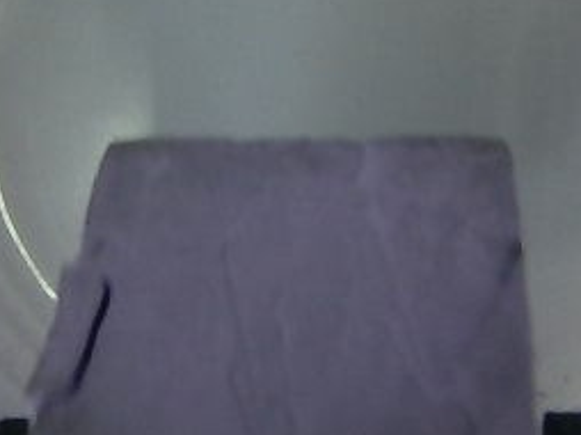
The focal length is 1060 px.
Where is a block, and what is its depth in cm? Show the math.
Location: (293, 378)
Opposite edges: (30, 382), (531, 382)
Size in the image = 531 - 30 = 501 px
Real size ≈ 6.2 cm
Distance = focal length * real size / size in the image = 1060 * 6.2 / 501 = 13.1 cm
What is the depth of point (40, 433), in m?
0.128
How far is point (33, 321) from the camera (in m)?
0.214
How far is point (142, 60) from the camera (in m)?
0.197
